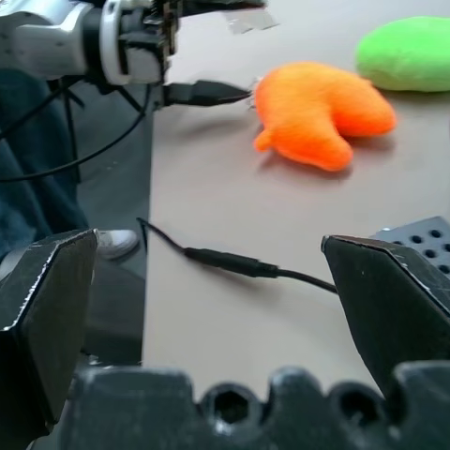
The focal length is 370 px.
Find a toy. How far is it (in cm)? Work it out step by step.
Location: (310, 103)
Opposite edges: (255, 97), (381, 133)
Size in pixels = √((381 − 255)² + (133 − 97)²) = 131 px
Actual size ≈ 10.3 cm
Depth = focal length × actual size ÷ size in pixels = 370 × 10.3 ÷ 131 = 29.1 cm
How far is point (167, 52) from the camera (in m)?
0.31
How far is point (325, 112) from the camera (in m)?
0.27
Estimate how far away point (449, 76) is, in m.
0.29
